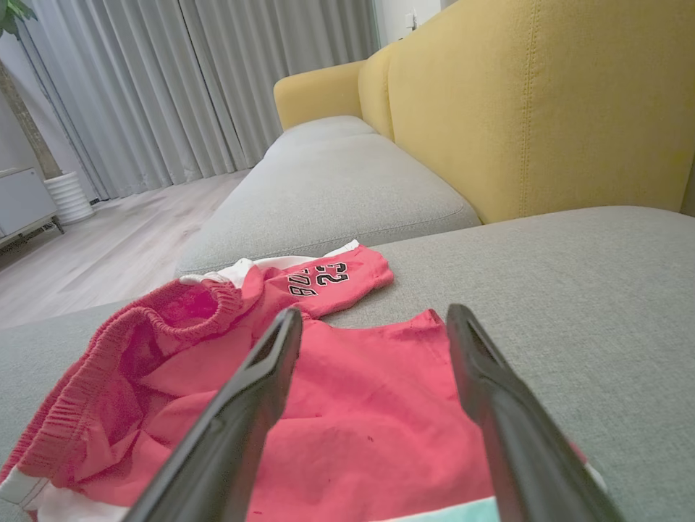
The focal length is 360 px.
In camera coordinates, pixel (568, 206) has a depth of 53.0 cm.
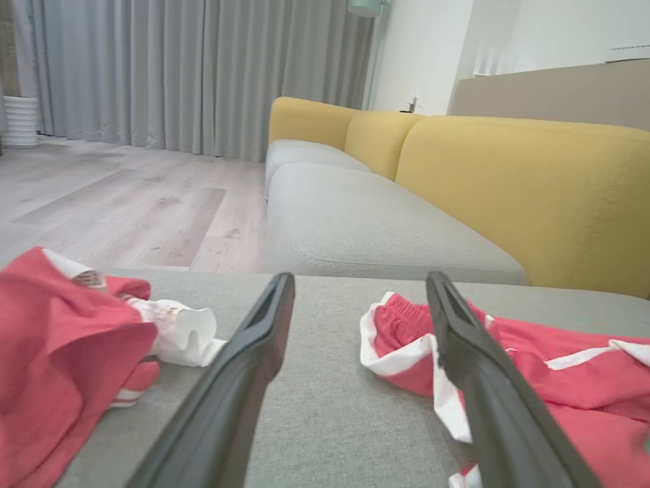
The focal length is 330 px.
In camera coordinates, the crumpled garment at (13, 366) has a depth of 17.2 cm.
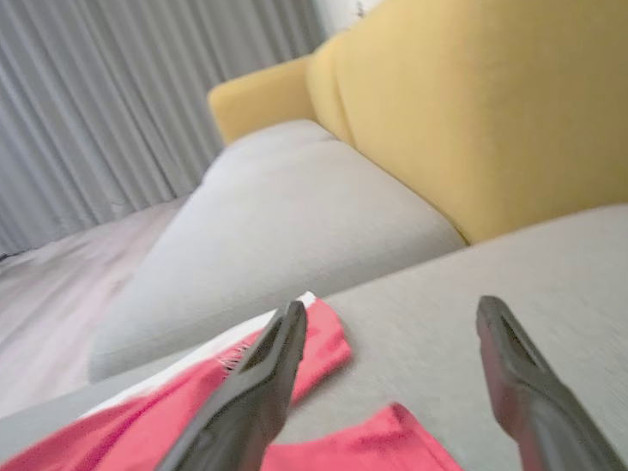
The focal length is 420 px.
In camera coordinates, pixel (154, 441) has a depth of 25.8 cm.
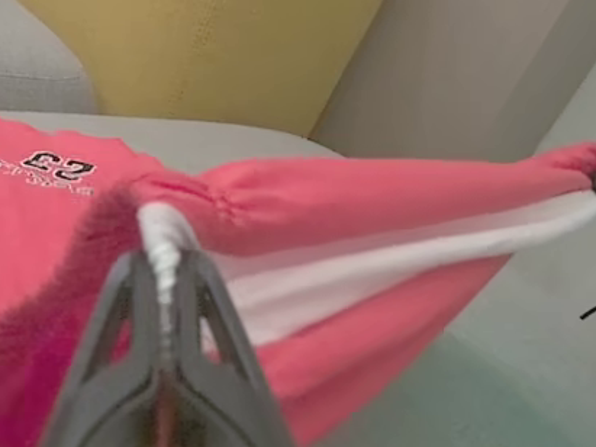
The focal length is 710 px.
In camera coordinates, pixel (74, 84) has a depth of 67.0 cm.
